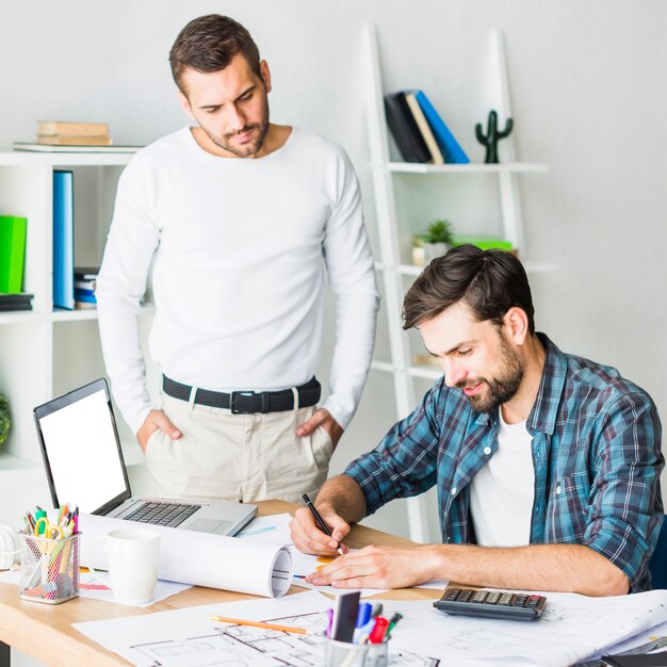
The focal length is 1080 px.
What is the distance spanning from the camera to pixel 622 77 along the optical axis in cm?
455

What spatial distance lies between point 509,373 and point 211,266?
0.83 meters

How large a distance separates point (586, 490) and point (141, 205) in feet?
4.17

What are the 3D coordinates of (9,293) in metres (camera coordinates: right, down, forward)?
(-0.86, -0.11, 2.84)

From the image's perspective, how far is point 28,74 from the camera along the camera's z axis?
306 cm

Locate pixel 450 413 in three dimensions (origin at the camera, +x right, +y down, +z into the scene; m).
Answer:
(0.25, 0.17, 2.27)

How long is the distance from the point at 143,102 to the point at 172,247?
2.75ft

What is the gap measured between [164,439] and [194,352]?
0.23 metres

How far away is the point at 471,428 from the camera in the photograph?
85.8 inches

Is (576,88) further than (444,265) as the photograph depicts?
Yes

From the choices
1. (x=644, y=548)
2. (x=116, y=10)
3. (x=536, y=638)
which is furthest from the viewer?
(x=116, y=10)

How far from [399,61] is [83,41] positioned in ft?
3.77

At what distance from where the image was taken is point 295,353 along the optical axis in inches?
103

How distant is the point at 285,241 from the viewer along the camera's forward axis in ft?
8.43

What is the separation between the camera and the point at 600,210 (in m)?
4.52

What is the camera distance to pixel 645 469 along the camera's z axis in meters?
1.88

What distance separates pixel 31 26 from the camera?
306 centimetres

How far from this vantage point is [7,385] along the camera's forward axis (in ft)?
10.1

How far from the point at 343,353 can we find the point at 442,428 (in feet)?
1.84

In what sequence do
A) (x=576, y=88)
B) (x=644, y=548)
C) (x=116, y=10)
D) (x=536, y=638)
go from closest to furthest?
(x=536, y=638), (x=644, y=548), (x=116, y=10), (x=576, y=88)

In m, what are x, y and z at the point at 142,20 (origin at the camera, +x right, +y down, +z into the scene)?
(-0.58, -0.94, 3.24)

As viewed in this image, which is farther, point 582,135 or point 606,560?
point 582,135

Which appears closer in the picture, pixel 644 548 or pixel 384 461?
pixel 644 548
